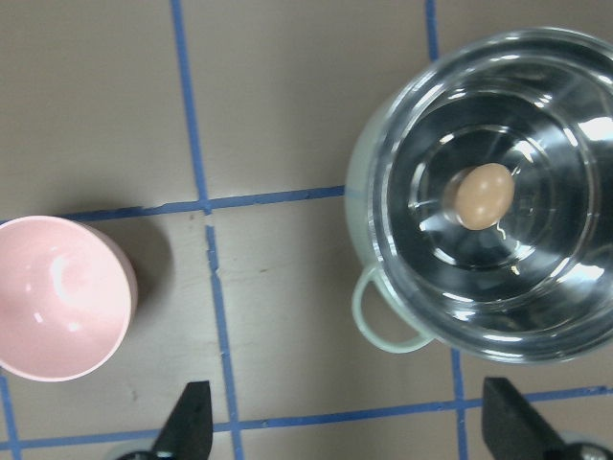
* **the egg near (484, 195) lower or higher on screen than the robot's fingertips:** higher
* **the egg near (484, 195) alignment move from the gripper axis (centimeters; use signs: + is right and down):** (14, -6)
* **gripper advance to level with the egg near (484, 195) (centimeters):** 23
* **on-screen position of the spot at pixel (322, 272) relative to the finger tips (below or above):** above
